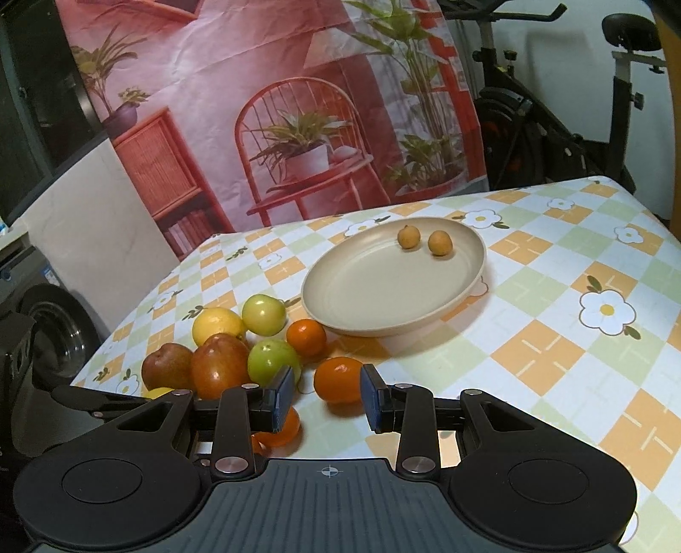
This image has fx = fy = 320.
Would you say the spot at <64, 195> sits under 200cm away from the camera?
yes

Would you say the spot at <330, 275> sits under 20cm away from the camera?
no

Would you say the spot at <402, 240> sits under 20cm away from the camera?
no

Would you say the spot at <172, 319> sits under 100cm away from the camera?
yes

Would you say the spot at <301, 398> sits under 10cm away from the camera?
no

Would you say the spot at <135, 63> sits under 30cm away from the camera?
no

